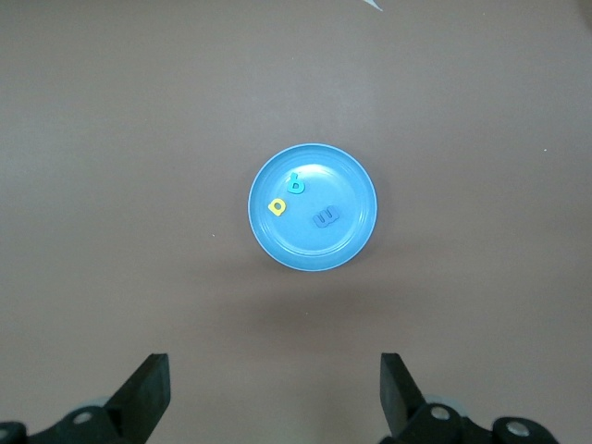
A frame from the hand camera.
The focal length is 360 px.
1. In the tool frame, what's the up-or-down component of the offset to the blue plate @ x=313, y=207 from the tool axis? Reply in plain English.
To bring the jaws onto the blue plate vertically in the wrist view, the gripper should travel 5.6cm up.
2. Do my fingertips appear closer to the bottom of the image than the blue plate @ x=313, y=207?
Yes.
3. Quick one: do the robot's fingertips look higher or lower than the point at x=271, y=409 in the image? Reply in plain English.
The robot's fingertips are higher in the image.
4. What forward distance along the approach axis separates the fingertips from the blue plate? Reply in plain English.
The approach depth from the fingertips to the blue plate is about 40.8cm.
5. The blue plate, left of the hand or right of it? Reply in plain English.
From the hand's current position, the blue plate is to the right.
